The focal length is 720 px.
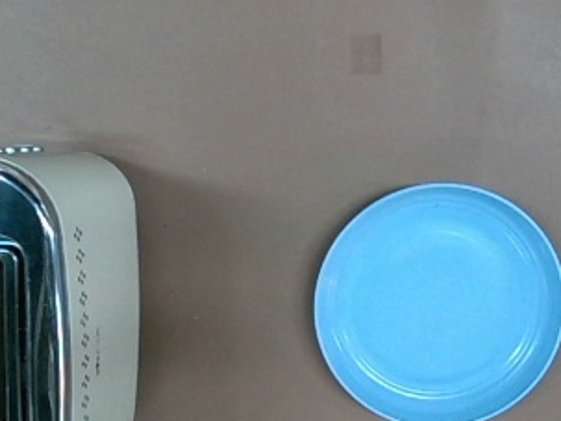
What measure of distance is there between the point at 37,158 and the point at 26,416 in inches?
6.16

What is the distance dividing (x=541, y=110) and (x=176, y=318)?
337 millimetres

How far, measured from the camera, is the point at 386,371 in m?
0.580

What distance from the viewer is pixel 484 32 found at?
0.555 metres

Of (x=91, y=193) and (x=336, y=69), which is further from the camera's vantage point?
(x=336, y=69)

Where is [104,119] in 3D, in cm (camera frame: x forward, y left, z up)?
(57.9, 13.8, 7.1)

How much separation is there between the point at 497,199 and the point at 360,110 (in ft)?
0.417

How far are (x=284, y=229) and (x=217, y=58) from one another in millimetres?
143

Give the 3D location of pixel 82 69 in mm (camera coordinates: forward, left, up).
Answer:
(576, 154, 110)

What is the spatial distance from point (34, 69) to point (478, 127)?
1.156ft

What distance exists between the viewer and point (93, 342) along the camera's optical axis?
46.2 centimetres

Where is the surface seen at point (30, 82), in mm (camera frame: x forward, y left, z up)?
(580, 196, 100)

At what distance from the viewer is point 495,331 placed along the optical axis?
22.50 inches

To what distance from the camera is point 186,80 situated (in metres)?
0.572

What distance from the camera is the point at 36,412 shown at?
41.8 centimetres

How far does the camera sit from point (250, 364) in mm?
594

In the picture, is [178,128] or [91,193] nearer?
[91,193]

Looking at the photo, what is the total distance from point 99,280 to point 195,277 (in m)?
0.128

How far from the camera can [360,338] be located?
0.579 meters

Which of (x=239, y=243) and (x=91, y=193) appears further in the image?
(x=239, y=243)

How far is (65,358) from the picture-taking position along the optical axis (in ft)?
1.371
